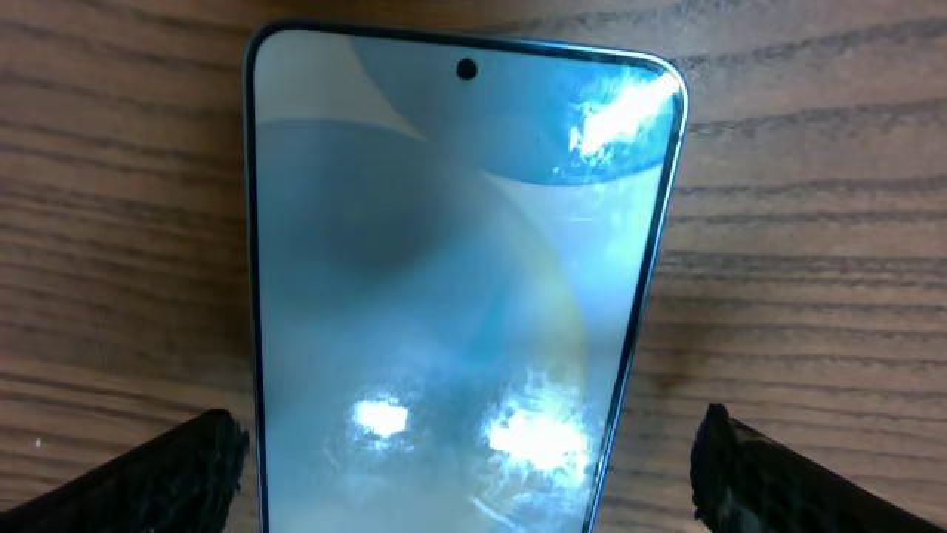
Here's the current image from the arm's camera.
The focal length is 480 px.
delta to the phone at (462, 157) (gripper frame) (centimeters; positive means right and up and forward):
(-0.1, +5.3, +1.3)
